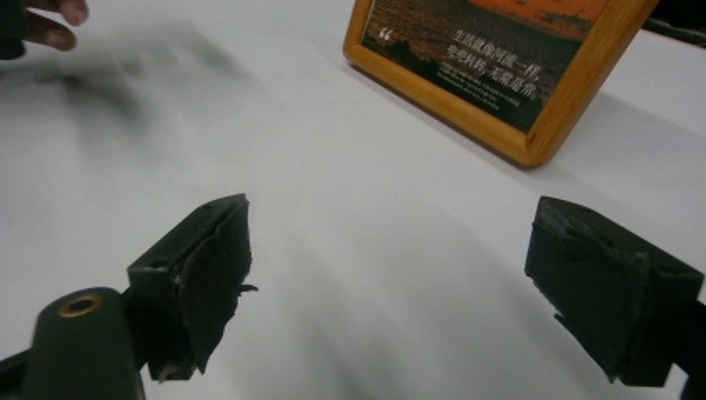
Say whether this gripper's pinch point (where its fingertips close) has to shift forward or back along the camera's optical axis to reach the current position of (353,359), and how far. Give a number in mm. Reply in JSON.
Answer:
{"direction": "forward", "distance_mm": 26}

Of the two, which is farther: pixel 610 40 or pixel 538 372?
pixel 610 40

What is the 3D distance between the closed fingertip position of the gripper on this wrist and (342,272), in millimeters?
59

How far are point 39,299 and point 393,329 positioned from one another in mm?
157

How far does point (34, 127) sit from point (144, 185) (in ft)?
0.38

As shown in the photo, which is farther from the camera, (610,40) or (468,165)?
(468,165)

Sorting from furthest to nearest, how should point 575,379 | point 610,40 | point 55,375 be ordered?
point 610,40 > point 575,379 > point 55,375

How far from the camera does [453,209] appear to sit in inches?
7.35

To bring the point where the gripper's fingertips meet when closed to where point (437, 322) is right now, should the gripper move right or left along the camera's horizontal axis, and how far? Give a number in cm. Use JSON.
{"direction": "right", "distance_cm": 2.6}

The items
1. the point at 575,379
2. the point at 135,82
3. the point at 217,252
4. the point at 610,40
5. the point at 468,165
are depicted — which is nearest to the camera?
the point at 217,252

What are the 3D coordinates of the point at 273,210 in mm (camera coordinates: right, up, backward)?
(-41, -6, -190)

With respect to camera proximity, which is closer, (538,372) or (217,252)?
(217,252)

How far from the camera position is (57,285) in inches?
6.45

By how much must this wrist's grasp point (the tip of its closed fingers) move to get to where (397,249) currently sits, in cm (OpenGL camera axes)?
(1.2, -1.7, -5.9)

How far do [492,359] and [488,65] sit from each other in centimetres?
15.3

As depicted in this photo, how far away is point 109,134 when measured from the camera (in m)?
0.24

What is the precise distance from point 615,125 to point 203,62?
0.31 metres

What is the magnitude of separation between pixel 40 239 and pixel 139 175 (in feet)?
0.18

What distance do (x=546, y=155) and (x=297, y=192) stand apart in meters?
0.13

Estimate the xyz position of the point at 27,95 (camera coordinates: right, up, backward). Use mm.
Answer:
(-247, 79, -274)

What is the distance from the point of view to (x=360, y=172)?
0.680 feet

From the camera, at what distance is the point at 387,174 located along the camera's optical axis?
20.5 cm

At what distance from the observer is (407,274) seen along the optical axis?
0.16 m

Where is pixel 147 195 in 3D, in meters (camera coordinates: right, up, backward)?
(-0.114, 0.002, -0.200)

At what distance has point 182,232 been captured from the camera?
0.07 meters

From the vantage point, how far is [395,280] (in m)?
0.16

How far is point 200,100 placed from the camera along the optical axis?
26.3cm
